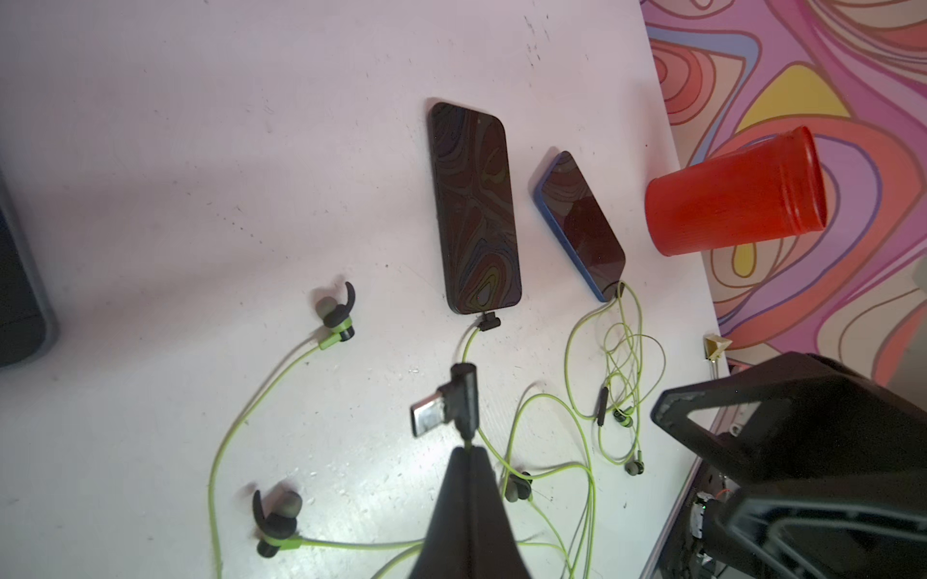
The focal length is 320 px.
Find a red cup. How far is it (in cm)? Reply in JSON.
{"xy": [751, 196], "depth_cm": 34.6}
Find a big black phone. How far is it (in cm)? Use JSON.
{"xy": [468, 133], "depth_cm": 25.3}
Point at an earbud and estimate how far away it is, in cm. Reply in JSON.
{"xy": [336, 320], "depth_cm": 17.5}
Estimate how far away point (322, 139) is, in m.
0.192
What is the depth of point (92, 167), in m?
0.135
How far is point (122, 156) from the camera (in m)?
0.141
